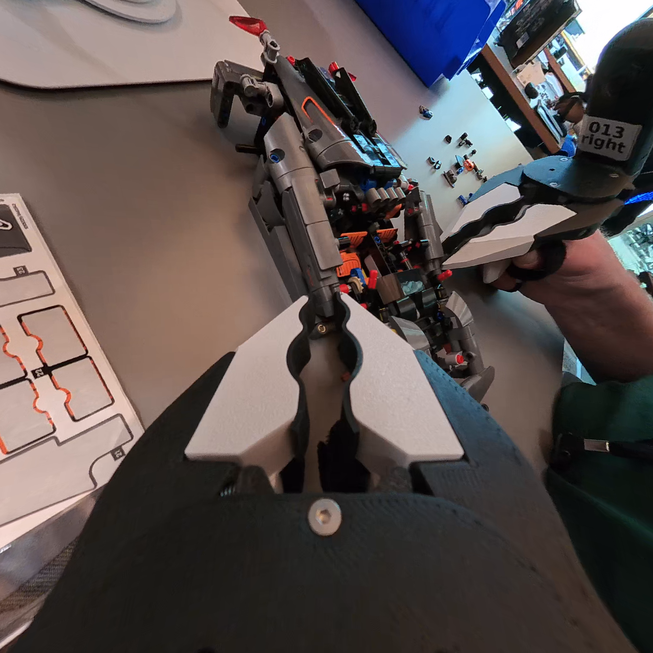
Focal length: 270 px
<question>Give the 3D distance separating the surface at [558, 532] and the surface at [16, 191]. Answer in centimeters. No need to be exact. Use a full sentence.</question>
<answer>Between the surface at [558, 532] and the surface at [16, 191], the distance is 22 cm.</answer>
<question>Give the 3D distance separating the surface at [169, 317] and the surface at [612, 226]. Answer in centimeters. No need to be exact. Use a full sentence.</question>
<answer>Between the surface at [169, 317] and the surface at [612, 226], the distance is 247 cm.</answer>
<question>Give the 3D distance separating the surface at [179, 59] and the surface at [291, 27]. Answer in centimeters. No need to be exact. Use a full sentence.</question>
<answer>Between the surface at [179, 59] and the surface at [291, 27], the distance is 17 cm.</answer>
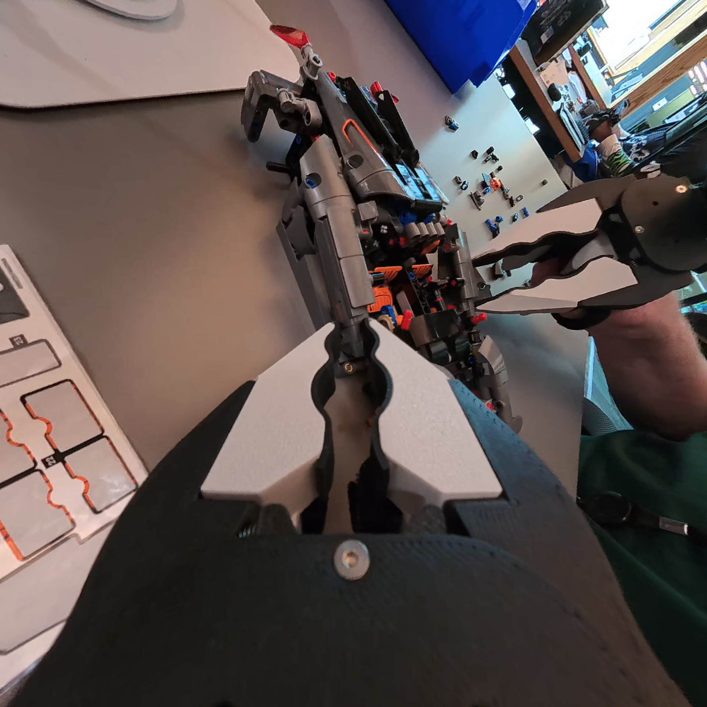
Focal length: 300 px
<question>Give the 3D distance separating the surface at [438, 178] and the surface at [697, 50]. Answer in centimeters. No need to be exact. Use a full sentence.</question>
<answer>Between the surface at [438, 178] and the surface at [697, 50], the distance is 412 cm.</answer>
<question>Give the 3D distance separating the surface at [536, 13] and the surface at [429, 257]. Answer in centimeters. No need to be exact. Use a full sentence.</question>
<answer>Between the surface at [536, 13] and the surface at [429, 257], the distance is 208 cm.</answer>
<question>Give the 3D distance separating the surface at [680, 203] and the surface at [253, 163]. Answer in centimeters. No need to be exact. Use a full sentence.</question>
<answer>Between the surface at [680, 203] and the surface at [253, 163], the distance is 29 cm.</answer>
